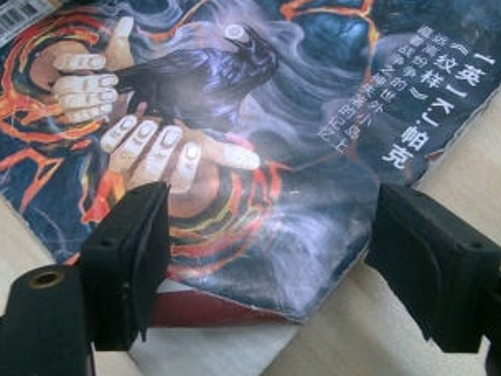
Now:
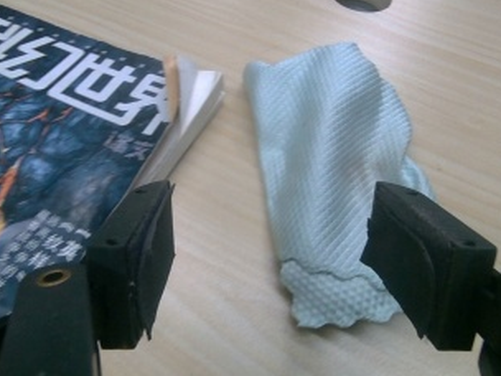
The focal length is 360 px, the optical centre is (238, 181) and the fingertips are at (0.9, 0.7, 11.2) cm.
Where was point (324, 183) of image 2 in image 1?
out of view
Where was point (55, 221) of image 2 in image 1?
[442, 41]
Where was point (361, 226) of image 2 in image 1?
out of view
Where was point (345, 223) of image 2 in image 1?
out of view
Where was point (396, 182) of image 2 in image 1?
out of view
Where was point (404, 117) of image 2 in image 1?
out of view
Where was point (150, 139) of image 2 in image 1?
out of view
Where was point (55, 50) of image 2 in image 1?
out of view
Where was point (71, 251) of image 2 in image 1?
[472, 76]
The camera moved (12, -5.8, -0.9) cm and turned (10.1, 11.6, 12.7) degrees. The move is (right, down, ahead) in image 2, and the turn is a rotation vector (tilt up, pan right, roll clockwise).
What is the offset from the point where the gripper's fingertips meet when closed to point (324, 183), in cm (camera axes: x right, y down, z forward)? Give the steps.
Same point in image 1: out of view, so can't triangulate
Depth ≈ 16.4 cm
Right of the camera = (x − centre x) × depth ÷ focal length = (324 − 238) × 16.4 ÷ 360 = 3.9 cm
Down from the camera = (y − centre y) × depth ÷ focal length = (183 − 181) × 16.4 ÷ 360 = 0.1 cm
From the fingertips = (right, down, depth) − fingertips = (3.9, 0.1, 16.4) − (0.9, 0.7, 11.2) = (3.0, -0.6, 5.2) cm
Between the fingers? no
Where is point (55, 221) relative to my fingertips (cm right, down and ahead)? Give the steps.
Same point in image 1: (442, 41)
Lens distortion: small
Without the rotation = (442, 41) rotated by (-10.1, -11.6, -12.7) degrees = (323, 89)
Disparity in x = 323 − 55 = 268 px
Pixels from centre = 323 − 238 = 85 px
Depth = (focal length × move right − pixels from centre × move ahead) ÷ disparity = (360 × 12 − 85 × (-0.9)) ÷ 268 = (4320 − (-76.5)) ÷ 268 = 4396.5 ÷ 268 = 16.4 cm
Right of the camera = (x − centre x) × depth ÷ focal length = (55 − 238) × 16.4 ÷ 360 = -8.3 cm
Down from the camera = (y − centre y) × depth ÷ focal length = (221 − 181) × 16.4 ÷ 360 = 1.8 cm
From the fingertips = (right, down, depth) − fingertips = (-8.3, 1.8, 16.4) − (0.9, 0.7, 11.2) = (-9.2, 1.1, 5.2) cm
Between the fingers? no
